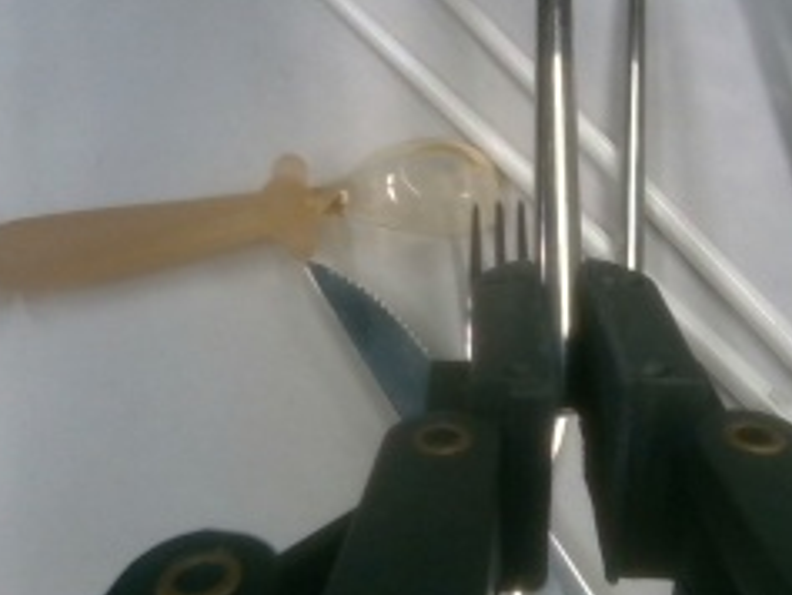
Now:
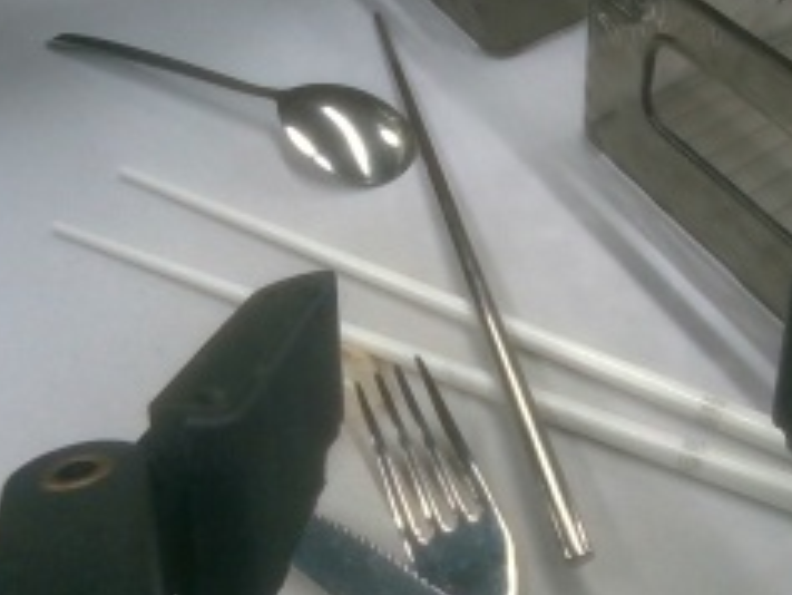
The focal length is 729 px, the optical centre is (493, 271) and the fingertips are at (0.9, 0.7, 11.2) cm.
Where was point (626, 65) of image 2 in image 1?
out of view
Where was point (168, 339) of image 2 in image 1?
[298, 62]
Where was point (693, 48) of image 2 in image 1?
out of view
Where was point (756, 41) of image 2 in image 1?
out of view
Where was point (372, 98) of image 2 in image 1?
out of view
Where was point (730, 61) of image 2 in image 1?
out of view
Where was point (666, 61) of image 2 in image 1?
out of view
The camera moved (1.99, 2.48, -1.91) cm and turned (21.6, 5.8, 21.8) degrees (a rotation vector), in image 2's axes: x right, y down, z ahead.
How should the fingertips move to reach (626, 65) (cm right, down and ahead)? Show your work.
In image 1: out of view, so can't triangulate
Estimated depth ~ 21.2 cm
Right of the camera = (x - centre x) * depth / focal length = (626 - 493) * 21.2 / 729 = 3.9 cm
Down from the camera = (y - centre y) * depth / focal length = (65 - 271) * 21.2 / 729 = -6.0 cm
From the fingertips = (right, down, depth) - fingertips = (3.9, -6.0, 21.2) - (0.9, 0.7, 11.2) = (3.0, -6.7, 10.0) cm
Between the fingers? no
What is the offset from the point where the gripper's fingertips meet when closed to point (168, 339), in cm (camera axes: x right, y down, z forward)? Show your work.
In image 1: (298, 62)
Lens distortion: small
With the camera's turn undone = (298, 62) rotated by (-21.6, -5.8, -21.8) degrees = (208, 437)
Shift in y = 437 - 339 = 98 px
Pixels from centre = 437 - 271 = 166 px
Depth = (focal length * move down - pixels from centre * move ahead) / shift = (729 * 2.48 - 166 * (-1.91)) / 98 = (1807.92 - (-317.06)) / 98 = 2124.98 / 98 = 21.7 cm
Right of the camera = (x - centre x) * depth / focal length = (168 - 493) * 21.7 / 729 = -9.7 cm
Down from the camera = (y - centre y) * depth / focal length = (339 - 271) * 21.7 / 729 = 2.0 cm
From the fingertips = (right, down, depth) - fingertips = (-9.7, 2.0, 21.7) - (0.9, 0.7, 11.2) = (-10.6, 1.3, 10.5) cm
Between the fingers? no
